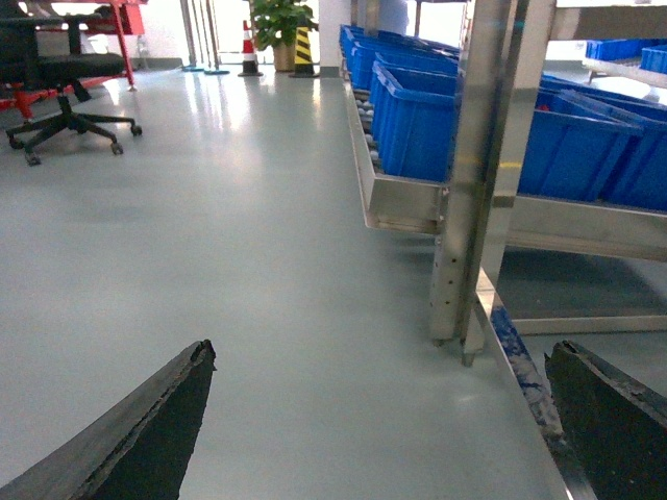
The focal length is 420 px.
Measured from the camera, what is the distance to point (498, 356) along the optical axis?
2.091ft

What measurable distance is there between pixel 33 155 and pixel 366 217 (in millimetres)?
1921

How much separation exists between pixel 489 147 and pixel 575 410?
656 mm

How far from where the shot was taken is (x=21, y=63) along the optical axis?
186.5 centimetres

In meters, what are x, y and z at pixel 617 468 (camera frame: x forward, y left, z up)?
(0.079, -0.053, -0.040)

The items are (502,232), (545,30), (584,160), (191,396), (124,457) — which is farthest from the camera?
(584,160)

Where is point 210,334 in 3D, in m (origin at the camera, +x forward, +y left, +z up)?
(0.954, 0.299, -0.171)

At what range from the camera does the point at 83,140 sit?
7.637ft

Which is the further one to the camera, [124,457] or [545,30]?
[545,30]

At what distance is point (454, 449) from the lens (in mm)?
712

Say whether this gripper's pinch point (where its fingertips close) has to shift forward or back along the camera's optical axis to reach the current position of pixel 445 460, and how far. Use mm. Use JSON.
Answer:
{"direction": "forward", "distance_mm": 593}

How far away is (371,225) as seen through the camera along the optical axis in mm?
829

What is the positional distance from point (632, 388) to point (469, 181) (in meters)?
0.668

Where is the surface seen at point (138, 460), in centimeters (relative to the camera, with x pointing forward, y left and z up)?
(7.1, 3.5, -3.4)

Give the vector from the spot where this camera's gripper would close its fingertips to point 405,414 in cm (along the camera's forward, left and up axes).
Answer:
(67.2, -11.1, -26.2)

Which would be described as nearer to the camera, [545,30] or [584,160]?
[545,30]

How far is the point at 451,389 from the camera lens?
82.3cm

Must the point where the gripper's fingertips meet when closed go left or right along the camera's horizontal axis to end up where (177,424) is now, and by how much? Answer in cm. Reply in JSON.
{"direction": "left", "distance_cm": 4.2}

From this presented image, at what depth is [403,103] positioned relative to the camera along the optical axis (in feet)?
2.452

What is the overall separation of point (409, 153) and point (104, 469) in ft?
2.573

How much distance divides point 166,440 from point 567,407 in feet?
0.277

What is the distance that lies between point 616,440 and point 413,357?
0.842 metres

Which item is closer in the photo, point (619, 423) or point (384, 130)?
point (619, 423)

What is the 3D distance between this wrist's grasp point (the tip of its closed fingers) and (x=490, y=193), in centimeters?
63.6

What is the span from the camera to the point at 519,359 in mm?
608

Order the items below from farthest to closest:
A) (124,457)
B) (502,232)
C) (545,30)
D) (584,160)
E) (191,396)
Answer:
(584,160) → (502,232) → (545,30) → (191,396) → (124,457)

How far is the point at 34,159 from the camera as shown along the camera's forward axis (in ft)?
6.438
